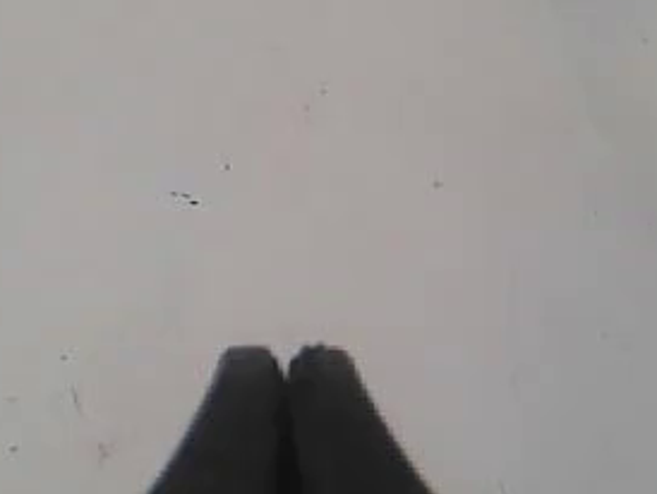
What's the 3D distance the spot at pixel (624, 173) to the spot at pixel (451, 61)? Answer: Approximately 6.5cm.
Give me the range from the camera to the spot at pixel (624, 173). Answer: Approximately 33.0cm.
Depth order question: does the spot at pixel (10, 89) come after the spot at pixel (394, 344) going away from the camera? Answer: Yes.
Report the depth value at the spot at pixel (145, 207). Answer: Approximately 31.9cm.
